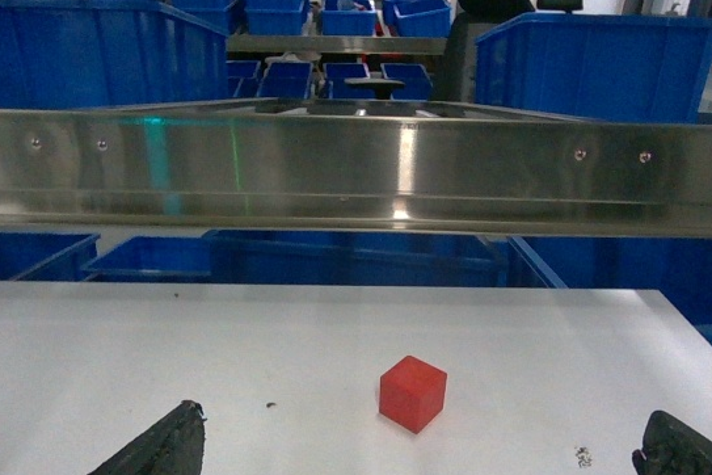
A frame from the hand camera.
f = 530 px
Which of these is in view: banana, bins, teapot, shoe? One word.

Bins

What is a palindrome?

A palindrome is a word or phrase that reads the same forwards and backwards.

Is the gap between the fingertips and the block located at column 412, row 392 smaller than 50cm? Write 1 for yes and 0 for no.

1

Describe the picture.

A small red block sits on a white tabletop between two dark gripper tips, with a metal shelf and blue plastic bins behind it.

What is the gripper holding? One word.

Nothing

